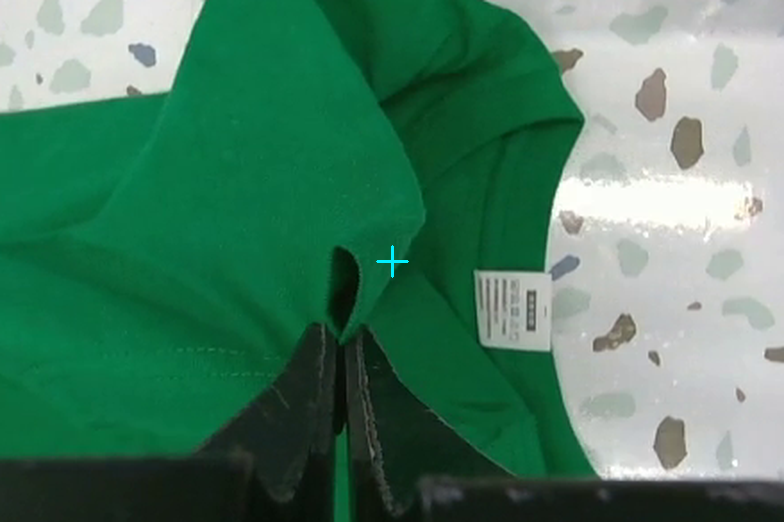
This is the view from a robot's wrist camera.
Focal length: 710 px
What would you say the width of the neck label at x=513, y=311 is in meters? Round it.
0.03
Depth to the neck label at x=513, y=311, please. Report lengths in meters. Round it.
0.28
